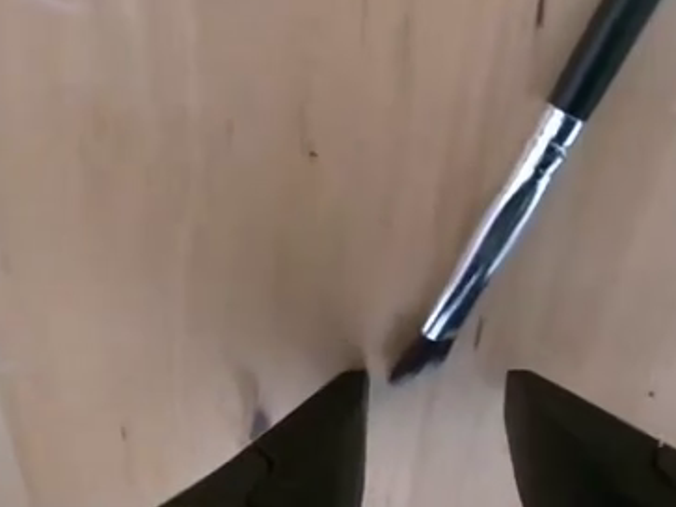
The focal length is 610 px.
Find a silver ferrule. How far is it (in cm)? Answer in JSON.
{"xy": [509, 215], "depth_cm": 9.3}
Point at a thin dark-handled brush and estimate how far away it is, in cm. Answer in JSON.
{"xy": [628, 4], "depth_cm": 7.8}
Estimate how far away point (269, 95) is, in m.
0.082
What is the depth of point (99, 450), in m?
0.109
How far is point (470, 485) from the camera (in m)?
0.124
